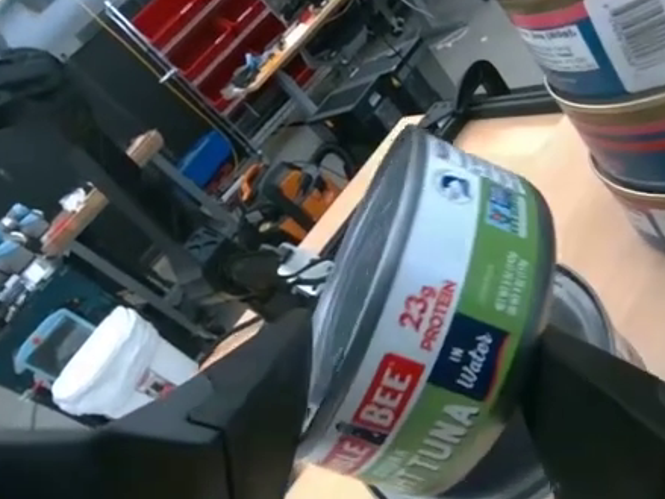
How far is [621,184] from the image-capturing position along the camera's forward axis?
6.60 inches

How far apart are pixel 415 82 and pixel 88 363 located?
188.5 cm

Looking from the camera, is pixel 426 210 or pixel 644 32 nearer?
pixel 426 210

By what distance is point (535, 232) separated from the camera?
91mm

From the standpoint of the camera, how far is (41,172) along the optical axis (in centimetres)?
376.2

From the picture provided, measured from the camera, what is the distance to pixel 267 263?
60.8 cm

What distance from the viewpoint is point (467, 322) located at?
0.084m

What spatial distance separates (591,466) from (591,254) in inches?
6.35

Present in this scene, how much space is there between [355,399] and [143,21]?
4.433 meters

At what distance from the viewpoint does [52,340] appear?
7.697 ft

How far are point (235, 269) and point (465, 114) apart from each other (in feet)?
1.258

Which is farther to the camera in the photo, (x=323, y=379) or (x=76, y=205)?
(x=76, y=205)

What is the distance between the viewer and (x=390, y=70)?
2.199 metres

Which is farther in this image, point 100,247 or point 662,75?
point 100,247

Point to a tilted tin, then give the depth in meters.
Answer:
(437, 320), 0.084 meters

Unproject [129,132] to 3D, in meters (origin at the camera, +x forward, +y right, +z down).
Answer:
(4.145, -1.654, -0.956)

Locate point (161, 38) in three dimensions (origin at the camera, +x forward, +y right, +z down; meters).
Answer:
(3.888, -1.317, -1.631)

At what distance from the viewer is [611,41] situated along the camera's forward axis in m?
0.123
